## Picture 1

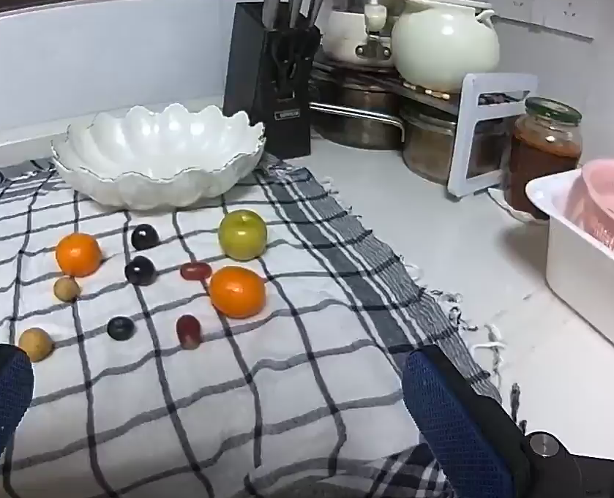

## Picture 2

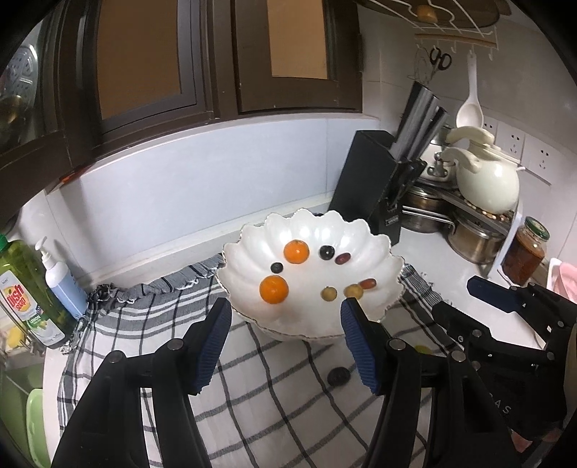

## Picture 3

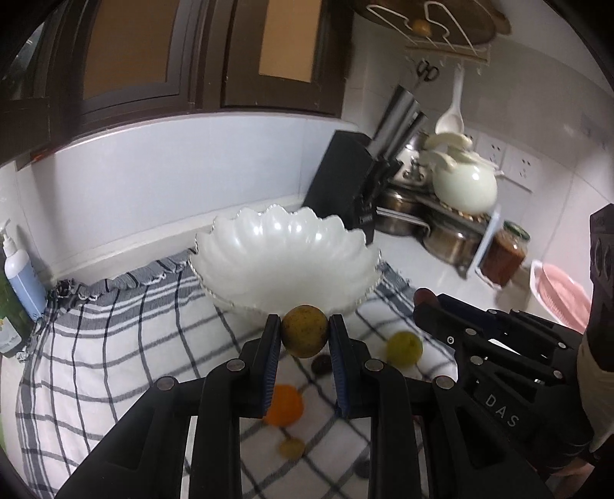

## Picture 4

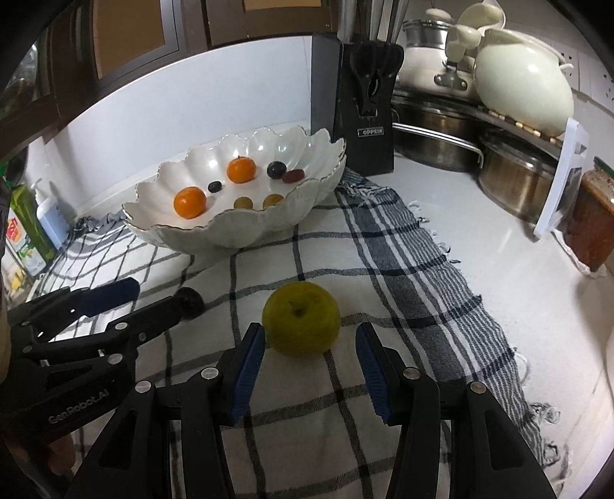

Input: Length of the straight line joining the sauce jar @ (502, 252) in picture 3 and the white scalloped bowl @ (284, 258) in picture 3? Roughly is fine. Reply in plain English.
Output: About 49 centimeters apart.
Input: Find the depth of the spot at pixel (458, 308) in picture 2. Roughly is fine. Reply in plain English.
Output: Looks like 29 centimeters.
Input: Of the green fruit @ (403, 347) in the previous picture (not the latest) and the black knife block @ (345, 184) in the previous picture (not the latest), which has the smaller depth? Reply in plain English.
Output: It looks like the green fruit is nearer.
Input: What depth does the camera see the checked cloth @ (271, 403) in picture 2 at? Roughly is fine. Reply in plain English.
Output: I'd say 21 centimeters.
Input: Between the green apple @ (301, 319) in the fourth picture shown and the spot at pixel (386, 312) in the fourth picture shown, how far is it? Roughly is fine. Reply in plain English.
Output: It's about 7 centimeters.
